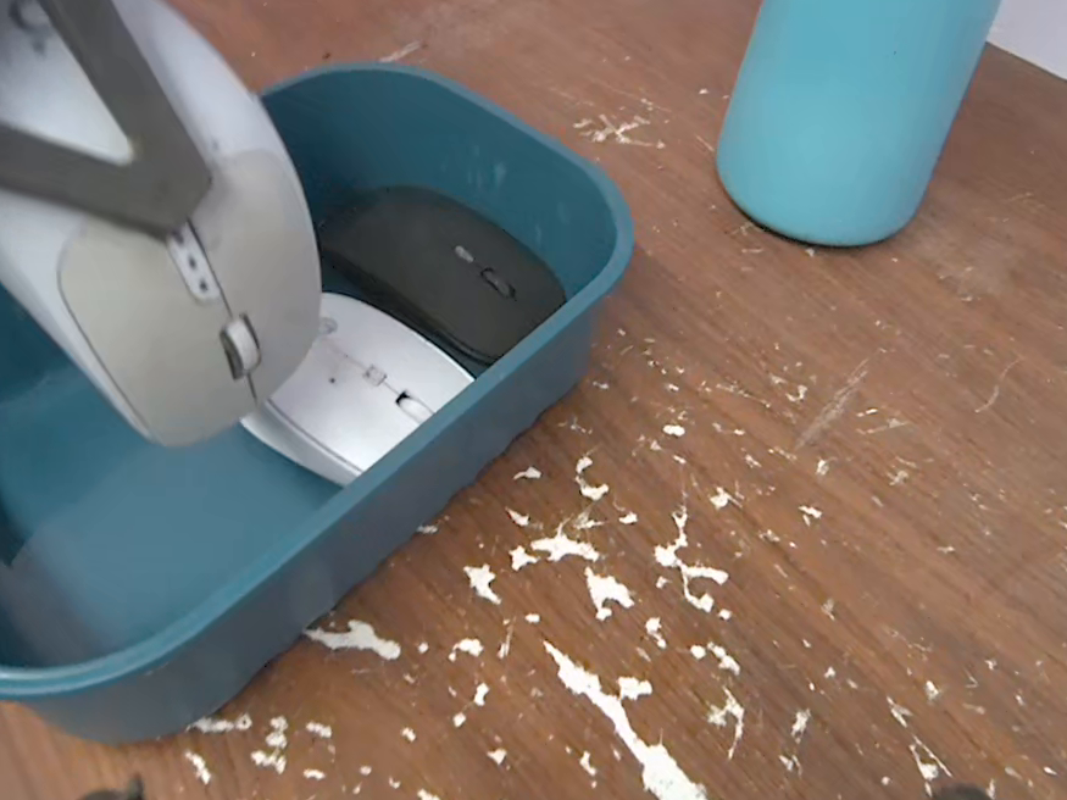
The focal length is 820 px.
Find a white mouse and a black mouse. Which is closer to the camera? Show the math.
White mouse: pixel (374, 379), depth ≈ 27.0 cm
Black mouse: pixel (432, 262), depth ≈ 31.7 cm
Comparison: 27.0 < 31.7
Answer: white mouse
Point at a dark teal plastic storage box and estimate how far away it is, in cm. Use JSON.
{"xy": [90, 572], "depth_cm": 25.4}
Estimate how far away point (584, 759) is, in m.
0.235
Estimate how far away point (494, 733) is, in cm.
23.8
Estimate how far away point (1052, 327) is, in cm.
36.7
